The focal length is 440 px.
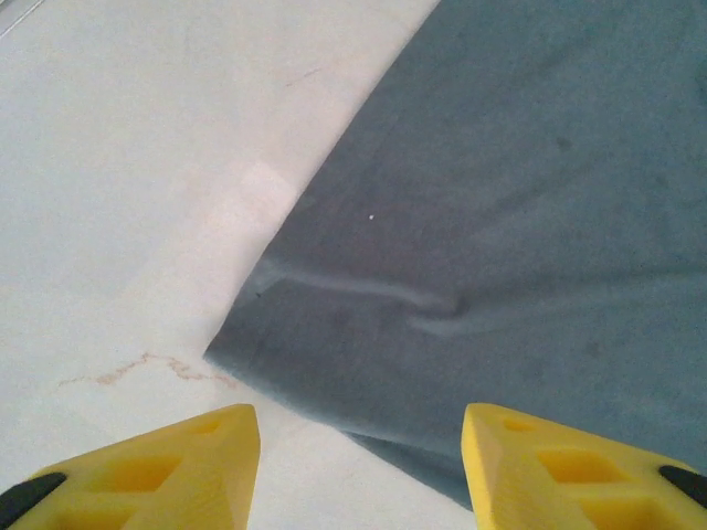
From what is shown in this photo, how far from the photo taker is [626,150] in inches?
11.15

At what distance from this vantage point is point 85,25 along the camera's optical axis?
0.748 ft

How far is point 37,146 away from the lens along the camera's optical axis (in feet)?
0.71

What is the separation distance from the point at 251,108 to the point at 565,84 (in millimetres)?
201

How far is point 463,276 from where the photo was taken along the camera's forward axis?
0.821ft

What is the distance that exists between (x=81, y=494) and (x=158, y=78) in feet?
0.74

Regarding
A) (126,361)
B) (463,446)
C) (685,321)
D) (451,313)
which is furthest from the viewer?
(685,321)

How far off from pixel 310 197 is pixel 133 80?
0.369 feet

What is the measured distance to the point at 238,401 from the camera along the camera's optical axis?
0.22 meters

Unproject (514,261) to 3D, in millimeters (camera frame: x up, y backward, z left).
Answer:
(2, -258, -95)

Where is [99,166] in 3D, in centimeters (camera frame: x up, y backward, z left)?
(5.0, -22.1, 13.0)

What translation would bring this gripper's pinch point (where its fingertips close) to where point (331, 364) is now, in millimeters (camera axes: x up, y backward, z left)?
(-18, -137, 13)

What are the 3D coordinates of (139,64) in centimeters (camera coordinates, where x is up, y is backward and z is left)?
(10.7, -23.1, 11.5)

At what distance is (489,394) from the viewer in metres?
0.24

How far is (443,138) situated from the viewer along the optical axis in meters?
0.26

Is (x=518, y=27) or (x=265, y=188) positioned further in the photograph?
(x=518, y=27)

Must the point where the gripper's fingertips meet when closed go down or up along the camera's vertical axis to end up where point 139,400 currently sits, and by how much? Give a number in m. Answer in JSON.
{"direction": "down", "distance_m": 0.032}

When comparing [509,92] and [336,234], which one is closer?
[336,234]

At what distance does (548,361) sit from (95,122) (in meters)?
0.28

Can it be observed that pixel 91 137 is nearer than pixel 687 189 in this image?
Yes

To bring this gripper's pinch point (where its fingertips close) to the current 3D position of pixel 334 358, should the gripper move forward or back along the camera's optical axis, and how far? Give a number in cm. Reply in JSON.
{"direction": "forward", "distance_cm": 13.7}

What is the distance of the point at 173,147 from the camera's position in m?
0.23

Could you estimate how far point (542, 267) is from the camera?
0.856ft

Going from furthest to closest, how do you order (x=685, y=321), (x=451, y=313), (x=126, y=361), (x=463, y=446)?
(x=685, y=321), (x=451, y=313), (x=126, y=361), (x=463, y=446)

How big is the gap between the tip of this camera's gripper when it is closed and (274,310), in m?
0.14

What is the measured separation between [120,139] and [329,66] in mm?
121
